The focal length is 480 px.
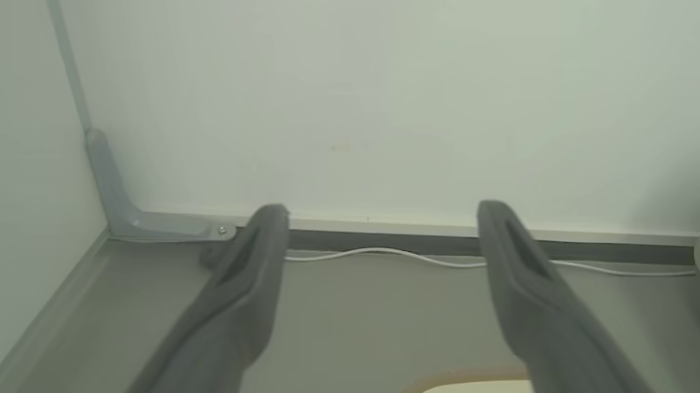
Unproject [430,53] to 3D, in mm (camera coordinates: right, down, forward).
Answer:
(119, -207, 673)

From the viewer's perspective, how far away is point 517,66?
671mm

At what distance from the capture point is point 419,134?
74.9 cm

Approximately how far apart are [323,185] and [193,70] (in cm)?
27.2

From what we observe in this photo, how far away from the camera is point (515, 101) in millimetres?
703

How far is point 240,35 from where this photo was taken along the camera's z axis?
680 millimetres

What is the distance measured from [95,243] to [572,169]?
789 millimetres

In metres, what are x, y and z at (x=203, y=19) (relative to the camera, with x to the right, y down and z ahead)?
(-0.201, -0.247, 0.671)

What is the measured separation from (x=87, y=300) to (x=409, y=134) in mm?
577

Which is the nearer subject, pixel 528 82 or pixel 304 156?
pixel 528 82

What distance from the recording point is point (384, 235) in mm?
857

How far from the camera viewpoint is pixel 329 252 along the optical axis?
877 millimetres

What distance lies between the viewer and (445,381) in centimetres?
47.1

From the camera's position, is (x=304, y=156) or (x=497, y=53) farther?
(x=304, y=156)

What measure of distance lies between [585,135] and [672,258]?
33.8cm

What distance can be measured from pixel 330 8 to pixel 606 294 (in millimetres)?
651

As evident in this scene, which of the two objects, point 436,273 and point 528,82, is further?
point 436,273

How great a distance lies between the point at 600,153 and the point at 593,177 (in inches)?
1.89

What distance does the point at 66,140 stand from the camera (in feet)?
2.307

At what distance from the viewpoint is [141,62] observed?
28.09 inches

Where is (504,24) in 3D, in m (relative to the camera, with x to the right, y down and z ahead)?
(0.218, -0.241, 0.639)
